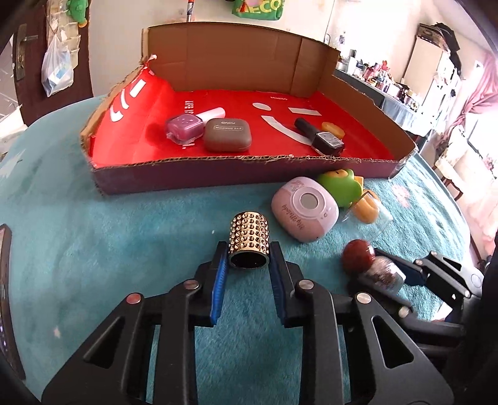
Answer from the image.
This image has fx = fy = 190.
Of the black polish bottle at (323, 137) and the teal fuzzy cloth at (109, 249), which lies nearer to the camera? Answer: teal fuzzy cloth
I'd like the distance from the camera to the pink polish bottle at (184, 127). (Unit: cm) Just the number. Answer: 18.3
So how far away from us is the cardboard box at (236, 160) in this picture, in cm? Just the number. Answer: 13.1
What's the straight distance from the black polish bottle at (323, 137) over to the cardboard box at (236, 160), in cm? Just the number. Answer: 14.2
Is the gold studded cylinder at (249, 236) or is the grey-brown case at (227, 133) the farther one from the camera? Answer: grey-brown case
